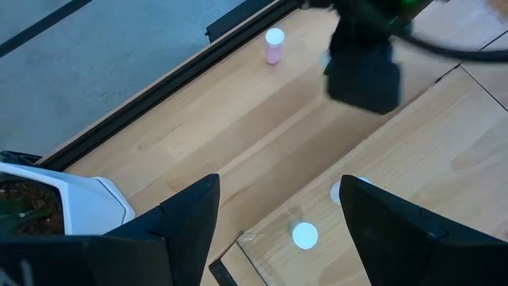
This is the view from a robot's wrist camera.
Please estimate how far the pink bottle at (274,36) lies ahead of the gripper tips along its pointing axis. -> about 30.6 cm
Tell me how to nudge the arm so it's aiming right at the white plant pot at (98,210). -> 19.3 cm left, 11.5 cm down
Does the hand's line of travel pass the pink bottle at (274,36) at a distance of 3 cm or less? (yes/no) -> no
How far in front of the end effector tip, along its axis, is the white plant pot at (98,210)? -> about 15.3 cm
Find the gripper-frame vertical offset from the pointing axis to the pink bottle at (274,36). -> 7.6 cm up
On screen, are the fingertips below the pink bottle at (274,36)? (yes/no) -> yes
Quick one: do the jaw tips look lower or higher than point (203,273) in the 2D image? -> higher
